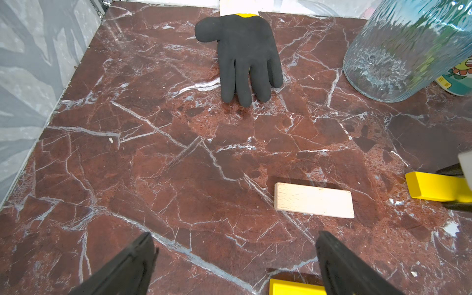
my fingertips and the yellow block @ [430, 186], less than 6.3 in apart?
No.
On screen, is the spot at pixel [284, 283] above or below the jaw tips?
Below.
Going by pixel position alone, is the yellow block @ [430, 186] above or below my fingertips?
Above.
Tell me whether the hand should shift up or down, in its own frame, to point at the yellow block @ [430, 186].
Down.
